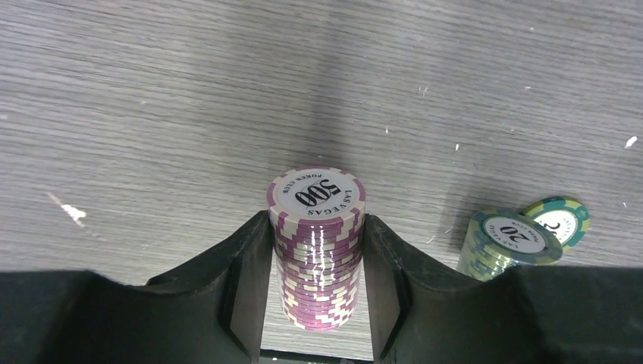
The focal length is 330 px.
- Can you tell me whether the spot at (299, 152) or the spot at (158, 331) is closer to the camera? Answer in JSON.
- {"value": "spot at (158, 331)"}
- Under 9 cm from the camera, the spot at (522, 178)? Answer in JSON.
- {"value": false}
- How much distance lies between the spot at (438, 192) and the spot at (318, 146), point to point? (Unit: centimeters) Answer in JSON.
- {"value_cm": 6.6}
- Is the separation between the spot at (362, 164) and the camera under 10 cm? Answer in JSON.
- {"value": false}
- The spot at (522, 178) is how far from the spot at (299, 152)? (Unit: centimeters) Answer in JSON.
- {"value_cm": 11.1}
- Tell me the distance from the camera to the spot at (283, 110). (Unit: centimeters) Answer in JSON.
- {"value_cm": 14.4}
